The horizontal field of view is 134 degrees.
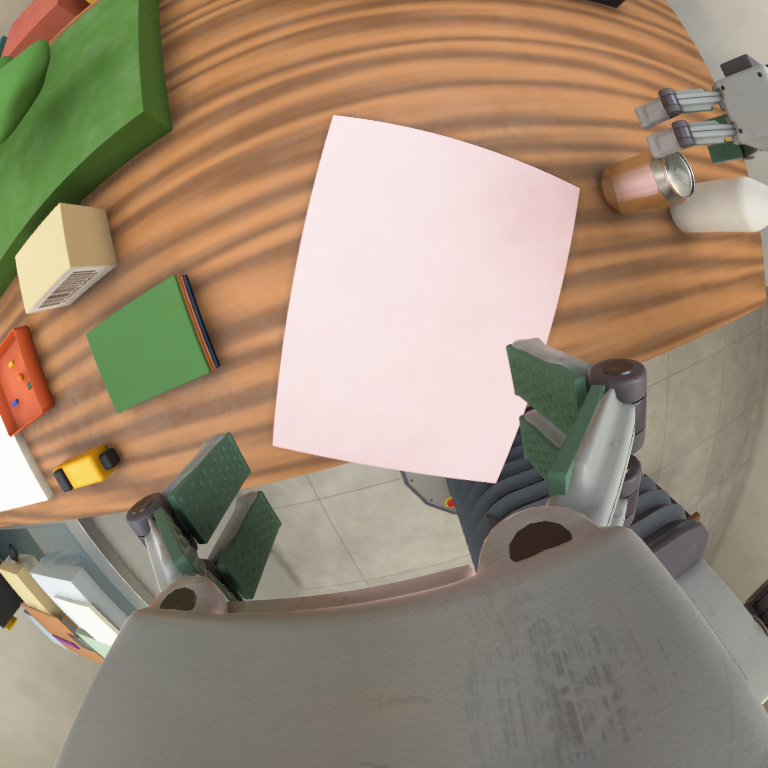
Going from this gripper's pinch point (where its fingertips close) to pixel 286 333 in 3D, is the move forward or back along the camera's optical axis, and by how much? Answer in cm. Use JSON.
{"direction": "forward", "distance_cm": 22.0}

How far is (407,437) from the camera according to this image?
1.275 ft

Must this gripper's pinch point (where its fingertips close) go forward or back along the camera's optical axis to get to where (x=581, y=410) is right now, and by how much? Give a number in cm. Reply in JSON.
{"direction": "back", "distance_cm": 6.8}

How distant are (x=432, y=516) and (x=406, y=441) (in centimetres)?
115.0

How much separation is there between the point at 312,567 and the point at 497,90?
1.861 metres

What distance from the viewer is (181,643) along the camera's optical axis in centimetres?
2.8

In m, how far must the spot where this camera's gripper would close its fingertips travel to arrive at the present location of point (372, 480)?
1.253

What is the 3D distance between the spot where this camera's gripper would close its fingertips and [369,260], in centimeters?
25.2

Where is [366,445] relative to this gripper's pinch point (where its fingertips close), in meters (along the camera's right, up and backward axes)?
(-0.020, -0.049, -0.264)

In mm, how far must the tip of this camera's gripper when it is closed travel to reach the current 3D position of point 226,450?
61

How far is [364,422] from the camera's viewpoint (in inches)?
15.01

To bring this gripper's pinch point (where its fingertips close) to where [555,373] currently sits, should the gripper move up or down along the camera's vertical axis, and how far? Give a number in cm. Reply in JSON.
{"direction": "up", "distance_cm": 2.8}

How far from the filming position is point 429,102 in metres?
0.272

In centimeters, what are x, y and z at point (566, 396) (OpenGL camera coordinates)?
(4.9, -0.3, -7.8)

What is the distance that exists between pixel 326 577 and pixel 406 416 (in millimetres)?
1545

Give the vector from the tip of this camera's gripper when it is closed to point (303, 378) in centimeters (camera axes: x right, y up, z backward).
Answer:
(-9.0, 3.1, -23.7)

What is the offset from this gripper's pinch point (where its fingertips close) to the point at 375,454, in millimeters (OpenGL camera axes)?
(-9, -61, -268)

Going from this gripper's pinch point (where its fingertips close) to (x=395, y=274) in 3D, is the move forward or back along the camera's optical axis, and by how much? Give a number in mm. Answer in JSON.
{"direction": "forward", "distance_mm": 204}

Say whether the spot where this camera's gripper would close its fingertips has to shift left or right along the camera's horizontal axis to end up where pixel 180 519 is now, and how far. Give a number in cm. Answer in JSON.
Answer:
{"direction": "left", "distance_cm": 6.6}

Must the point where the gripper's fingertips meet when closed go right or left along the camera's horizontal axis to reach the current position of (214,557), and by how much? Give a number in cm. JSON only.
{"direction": "left", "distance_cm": 5.9}
